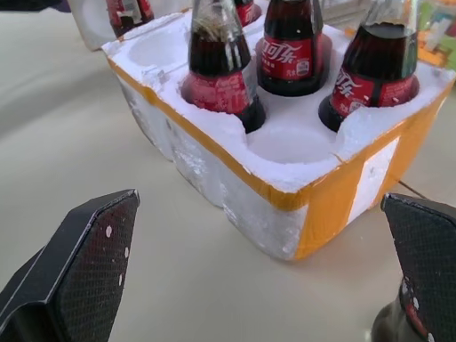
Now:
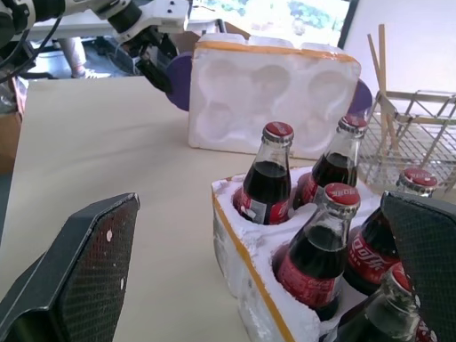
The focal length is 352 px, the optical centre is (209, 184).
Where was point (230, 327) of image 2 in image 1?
[177, 190]
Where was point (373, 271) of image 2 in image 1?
[288, 65]
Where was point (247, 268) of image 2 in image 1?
[159, 109]
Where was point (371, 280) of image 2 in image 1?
[289, 78]
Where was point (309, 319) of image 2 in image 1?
[229, 121]
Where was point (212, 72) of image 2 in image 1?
out of view
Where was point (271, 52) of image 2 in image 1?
out of view
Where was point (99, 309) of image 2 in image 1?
on the gripper
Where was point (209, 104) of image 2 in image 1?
out of view
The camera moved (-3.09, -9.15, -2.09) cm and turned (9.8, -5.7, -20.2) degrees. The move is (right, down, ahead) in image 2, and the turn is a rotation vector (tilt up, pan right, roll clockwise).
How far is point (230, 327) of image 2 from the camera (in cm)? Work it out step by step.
Match in image 1: (177, 190)
Lens distortion: small
Corrected for the turn = (177, 190) rotated by (-9.8, 5.7, 20.2) degrees = (201, 244)
Parallax in y = 244 - 327 = -83 px
Pixels from centre = 244 - 184 = 60 px
Depth = (focal length · move down - pixels from centre · move ahead) / parallax = (352 · (-9.15) - 60 · (-2.09)) / (-83) = (-3220.8 - (-125.4)) / (-83) = -3095.4 / (-83) = 37.3 cm
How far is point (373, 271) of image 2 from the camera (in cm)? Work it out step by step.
Match in image 1: (288, 65)
Lens distortion: small
Corrected for the turn = (288, 65) rotated by (-9.8, 5.7, 20.2) degrees = (348, 165)
Parallax in y = 165 - 271 = -106 px
Pixels from centre = 165 - 184 = -19 px
Depth = (focal length · move down - pixels from centre · move ahead) / parallax = (352 · (-9.15) - (-19) · (-2.09)) / (-106) = (-3220.8 - 39.71) / (-106) = -3260.51 / (-106) = 30.8 cm
